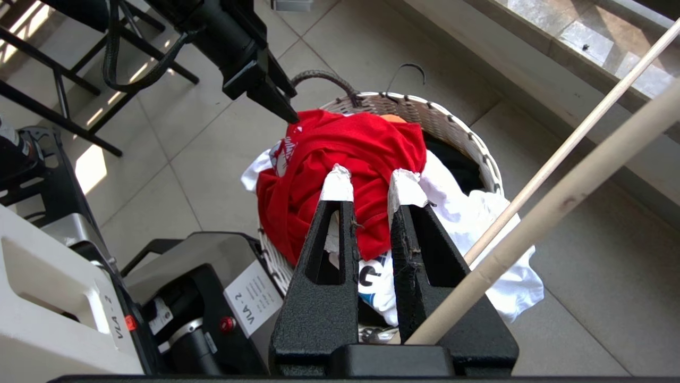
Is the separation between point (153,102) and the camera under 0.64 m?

no

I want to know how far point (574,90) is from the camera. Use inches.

21.6 in

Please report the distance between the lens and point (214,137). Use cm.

110.0 cm

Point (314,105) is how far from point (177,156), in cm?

50.8 cm

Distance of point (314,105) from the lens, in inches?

38.8 in

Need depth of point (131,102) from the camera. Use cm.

132.3 cm

